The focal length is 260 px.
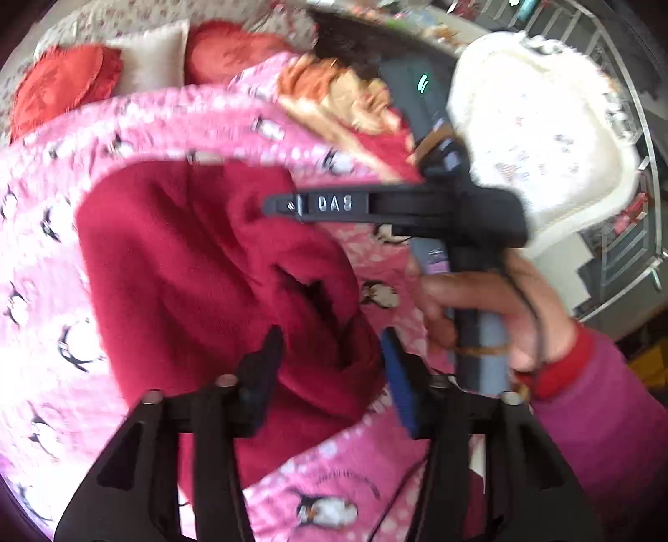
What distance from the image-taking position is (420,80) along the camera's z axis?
10.1 cm

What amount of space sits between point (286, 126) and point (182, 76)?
55.2 centimetres

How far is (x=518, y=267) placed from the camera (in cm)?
10.5

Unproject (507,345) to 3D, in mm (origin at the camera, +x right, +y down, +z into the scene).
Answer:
(103, 42, 119)

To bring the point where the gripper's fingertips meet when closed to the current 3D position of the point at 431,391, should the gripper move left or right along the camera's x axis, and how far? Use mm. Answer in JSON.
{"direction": "right", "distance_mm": 36}

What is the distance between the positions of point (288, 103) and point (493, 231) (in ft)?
1.450

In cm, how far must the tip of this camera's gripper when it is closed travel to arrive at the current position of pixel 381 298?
15.3

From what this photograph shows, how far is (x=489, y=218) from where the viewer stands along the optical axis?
100 millimetres

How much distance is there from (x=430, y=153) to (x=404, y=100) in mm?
32

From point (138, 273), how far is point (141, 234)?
2.7 centimetres

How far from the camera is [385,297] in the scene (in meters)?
0.275

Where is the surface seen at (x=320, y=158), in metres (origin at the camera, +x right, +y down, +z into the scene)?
(-0.013, -0.154, 0.319)

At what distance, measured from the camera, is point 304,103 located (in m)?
0.403

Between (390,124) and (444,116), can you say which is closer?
(444,116)

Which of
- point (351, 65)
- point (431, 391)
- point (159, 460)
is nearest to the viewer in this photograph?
point (159, 460)

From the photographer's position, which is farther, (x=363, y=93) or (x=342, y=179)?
(x=363, y=93)

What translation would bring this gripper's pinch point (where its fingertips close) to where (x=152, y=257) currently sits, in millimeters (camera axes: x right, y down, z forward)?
(-121, -46, 15)

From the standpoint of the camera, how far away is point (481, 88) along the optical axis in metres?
0.326

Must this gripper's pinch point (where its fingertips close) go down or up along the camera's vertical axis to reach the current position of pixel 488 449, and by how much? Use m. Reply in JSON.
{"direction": "down", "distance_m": 0.026}

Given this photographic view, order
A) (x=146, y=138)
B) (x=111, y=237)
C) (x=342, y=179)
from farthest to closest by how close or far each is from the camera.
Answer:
1. (x=342, y=179)
2. (x=146, y=138)
3. (x=111, y=237)

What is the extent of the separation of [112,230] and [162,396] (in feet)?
0.485

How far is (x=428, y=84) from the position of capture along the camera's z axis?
99 millimetres

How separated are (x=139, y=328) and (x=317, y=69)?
0.510 m

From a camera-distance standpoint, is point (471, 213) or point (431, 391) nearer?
point (431, 391)

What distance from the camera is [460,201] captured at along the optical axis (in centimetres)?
10.6

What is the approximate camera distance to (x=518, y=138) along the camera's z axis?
0.323 m

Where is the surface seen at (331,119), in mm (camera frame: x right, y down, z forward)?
(1, -263, 382)
